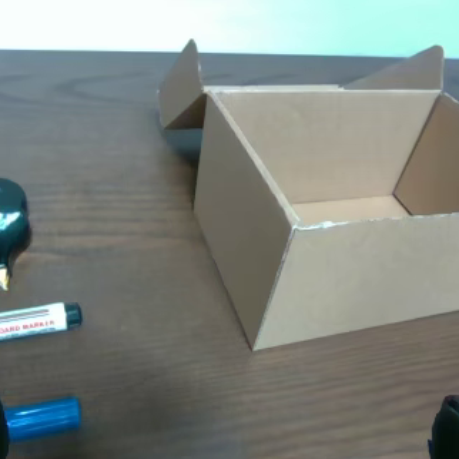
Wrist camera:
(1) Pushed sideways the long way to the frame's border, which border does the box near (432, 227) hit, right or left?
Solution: left
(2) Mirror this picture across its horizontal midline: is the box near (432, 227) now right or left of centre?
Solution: right
